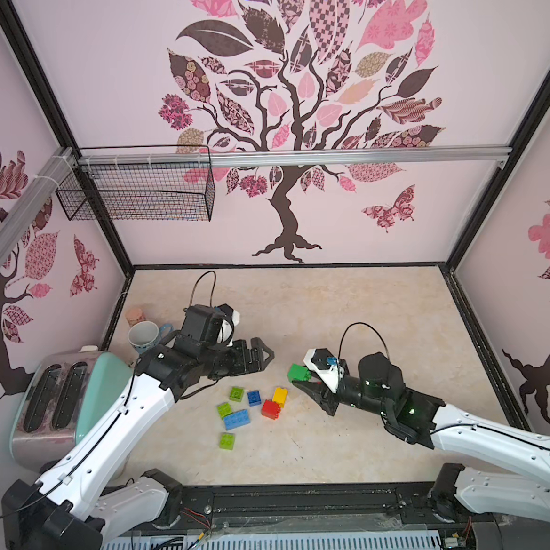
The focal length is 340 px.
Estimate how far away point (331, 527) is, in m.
0.733
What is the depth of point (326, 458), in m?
0.824
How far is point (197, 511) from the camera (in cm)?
74.5
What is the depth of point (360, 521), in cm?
74.1
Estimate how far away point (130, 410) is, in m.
0.467
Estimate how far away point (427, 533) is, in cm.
72.5
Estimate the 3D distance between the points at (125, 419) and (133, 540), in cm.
43.9
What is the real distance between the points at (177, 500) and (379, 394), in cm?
44.2
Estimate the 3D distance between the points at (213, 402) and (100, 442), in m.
0.496
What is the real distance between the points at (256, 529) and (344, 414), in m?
0.333
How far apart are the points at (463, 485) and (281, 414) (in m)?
0.425
